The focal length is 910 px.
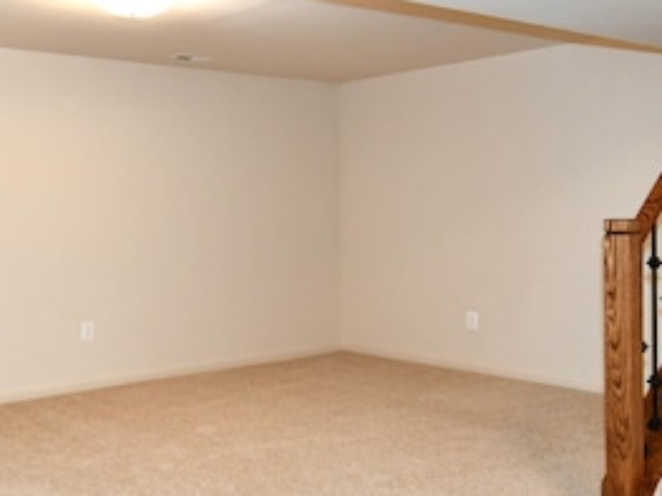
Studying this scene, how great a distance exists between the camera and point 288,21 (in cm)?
489

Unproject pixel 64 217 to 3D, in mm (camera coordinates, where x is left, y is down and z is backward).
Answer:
(1723, -198, -5683)

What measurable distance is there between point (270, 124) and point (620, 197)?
2.48m

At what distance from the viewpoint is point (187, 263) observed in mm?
6427

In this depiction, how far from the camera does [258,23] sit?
4914mm

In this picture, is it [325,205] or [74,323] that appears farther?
[325,205]

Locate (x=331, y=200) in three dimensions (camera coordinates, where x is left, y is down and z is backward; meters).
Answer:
(0.03, -0.38, -7.42)

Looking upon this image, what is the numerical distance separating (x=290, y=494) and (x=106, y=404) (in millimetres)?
1995

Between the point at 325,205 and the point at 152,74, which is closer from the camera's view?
the point at 152,74

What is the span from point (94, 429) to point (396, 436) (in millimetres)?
1604

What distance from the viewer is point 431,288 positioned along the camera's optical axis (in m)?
6.92

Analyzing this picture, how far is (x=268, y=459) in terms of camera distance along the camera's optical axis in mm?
4319

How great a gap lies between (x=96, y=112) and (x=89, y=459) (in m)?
2.55

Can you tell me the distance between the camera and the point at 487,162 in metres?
6.57

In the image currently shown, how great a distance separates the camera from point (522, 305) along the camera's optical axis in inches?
253

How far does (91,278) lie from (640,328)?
355 cm

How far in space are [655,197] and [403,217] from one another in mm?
3561

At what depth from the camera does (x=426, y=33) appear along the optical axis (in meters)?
5.47

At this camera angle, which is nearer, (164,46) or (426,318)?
(164,46)

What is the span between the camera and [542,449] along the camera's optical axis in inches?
183

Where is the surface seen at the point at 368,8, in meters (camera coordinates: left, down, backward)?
(-0.17, -1.20, -4.71)
